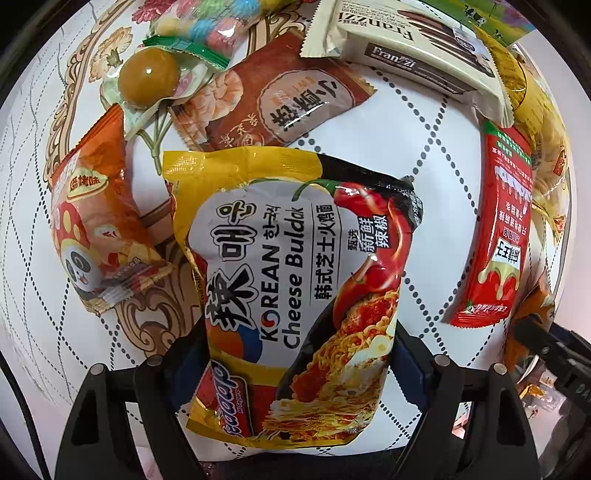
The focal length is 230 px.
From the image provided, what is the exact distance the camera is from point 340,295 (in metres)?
0.08

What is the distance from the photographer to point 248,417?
3.21 inches

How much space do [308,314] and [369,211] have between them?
1.73 inches

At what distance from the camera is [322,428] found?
0.09m

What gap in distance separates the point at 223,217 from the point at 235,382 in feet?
0.22

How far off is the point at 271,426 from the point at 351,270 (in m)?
0.08

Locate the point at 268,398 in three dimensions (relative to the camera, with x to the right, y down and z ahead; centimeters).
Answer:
(-1.2, 6.3, 8.0)

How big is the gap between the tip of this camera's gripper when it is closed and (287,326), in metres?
0.05

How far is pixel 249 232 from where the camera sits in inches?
3.03

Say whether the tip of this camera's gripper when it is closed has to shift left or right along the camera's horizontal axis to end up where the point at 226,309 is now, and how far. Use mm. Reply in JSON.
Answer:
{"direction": "left", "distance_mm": 25}

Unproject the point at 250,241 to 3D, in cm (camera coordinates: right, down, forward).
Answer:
(-1.6, -0.3, 7.7)

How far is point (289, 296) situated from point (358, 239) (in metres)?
0.03

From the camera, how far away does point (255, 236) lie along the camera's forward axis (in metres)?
0.08

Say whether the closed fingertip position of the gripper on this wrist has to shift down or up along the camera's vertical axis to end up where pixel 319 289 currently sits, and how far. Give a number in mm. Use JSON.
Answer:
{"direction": "up", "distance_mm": 21}

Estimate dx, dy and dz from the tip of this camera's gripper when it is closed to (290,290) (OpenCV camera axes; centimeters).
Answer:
(-0.2, -2.1, -5.4)

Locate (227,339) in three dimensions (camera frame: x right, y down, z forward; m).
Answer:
(-0.026, 0.033, 0.077)

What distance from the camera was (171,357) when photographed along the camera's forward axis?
0.229ft

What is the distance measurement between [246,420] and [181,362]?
0.04 meters

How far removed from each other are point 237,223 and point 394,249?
5.8cm

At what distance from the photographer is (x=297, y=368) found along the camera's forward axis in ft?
0.26

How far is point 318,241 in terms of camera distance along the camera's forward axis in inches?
3.04

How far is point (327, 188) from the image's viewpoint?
3.27 inches
